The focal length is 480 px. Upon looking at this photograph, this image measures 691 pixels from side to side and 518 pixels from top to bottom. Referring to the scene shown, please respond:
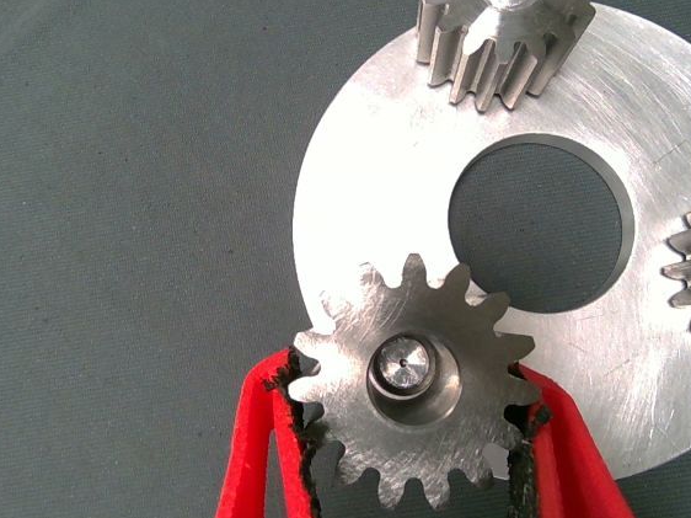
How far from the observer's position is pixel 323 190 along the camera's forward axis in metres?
0.13

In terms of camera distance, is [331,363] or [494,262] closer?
[331,363]

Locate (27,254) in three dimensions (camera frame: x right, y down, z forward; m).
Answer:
(-0.094, -0.001, 0.141)

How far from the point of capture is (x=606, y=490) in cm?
6.7

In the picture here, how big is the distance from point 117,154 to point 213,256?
4.4 centimetres

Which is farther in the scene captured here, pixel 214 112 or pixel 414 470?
pixel 214 112

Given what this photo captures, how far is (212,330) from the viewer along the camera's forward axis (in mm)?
134

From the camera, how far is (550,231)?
132 millimetres

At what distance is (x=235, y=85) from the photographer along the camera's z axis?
144 millimetres

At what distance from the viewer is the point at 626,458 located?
0.386ft

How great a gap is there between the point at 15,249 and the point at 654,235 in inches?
7.12

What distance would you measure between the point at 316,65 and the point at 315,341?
0.10 m

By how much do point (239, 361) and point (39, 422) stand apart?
5.9 centimetres

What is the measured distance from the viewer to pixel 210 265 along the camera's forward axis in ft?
0.45

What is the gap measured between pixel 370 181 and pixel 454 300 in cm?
6.1

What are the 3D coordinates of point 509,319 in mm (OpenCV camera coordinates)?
(43, 16, 126)

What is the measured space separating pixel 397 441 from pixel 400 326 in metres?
0.02

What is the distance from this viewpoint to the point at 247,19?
14.8cm

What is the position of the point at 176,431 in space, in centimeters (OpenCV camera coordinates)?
(-4.6, 4.7, 13.1)

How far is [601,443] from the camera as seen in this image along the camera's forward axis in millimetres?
119

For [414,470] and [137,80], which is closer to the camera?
[414,470]
